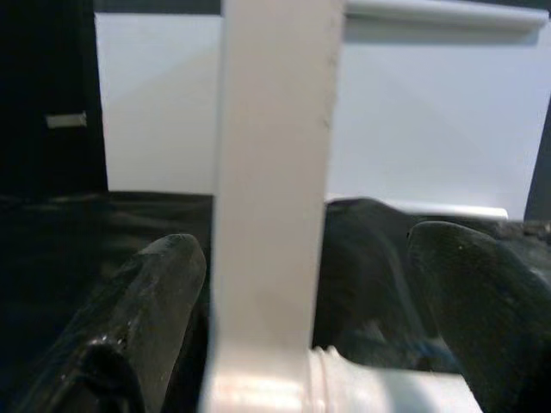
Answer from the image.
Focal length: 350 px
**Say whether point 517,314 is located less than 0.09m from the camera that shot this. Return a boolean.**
true

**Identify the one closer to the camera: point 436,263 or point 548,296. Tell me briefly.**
Comparing point 436,263 with point 548,296, the nearer to the camera is point 548,296.

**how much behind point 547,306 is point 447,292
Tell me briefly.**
The camera's distance to point 447,292 is greater than its distance to point 547,306 by 0.020m.

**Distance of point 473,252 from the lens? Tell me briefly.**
In camera coordinates, point 473,252 has a depth of 0.077m.

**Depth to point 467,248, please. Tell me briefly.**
The distance between the lens and point 467,248 is 0.079m.

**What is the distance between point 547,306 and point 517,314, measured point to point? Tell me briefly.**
Point 547,306 and point 517,314 are 0.005m apart.

